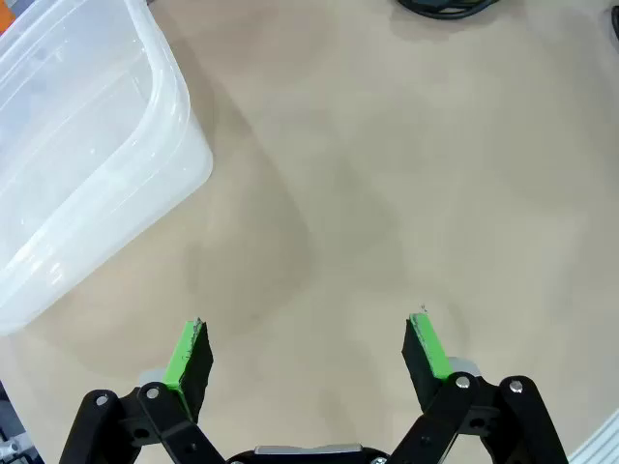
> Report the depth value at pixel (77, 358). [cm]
25.9
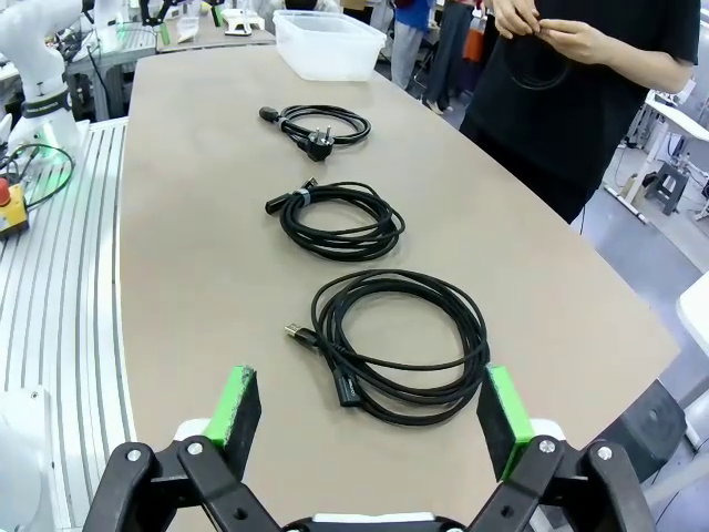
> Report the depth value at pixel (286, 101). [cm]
71.0
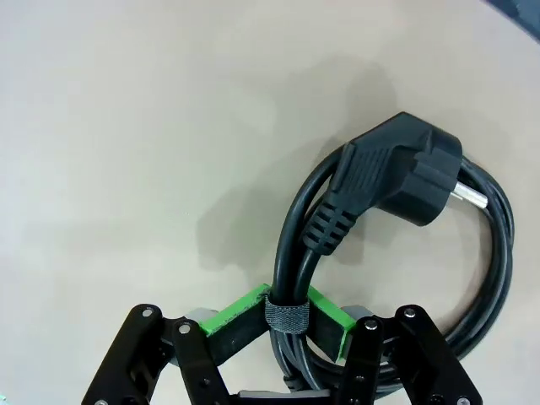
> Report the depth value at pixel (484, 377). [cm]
18.0
